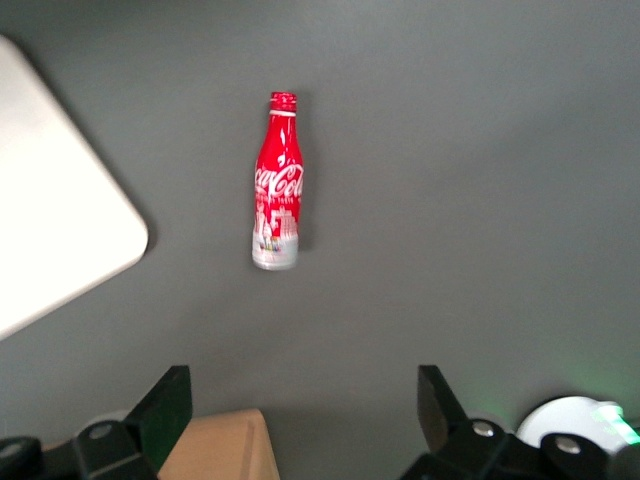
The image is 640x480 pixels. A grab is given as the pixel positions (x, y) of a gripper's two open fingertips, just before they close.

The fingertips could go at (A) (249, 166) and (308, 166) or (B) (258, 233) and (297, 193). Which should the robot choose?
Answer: A

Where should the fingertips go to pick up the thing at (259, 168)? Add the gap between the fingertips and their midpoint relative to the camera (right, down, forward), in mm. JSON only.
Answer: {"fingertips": [[246, 181], [310, 185]], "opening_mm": 69, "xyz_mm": [-50, -62, 422]}

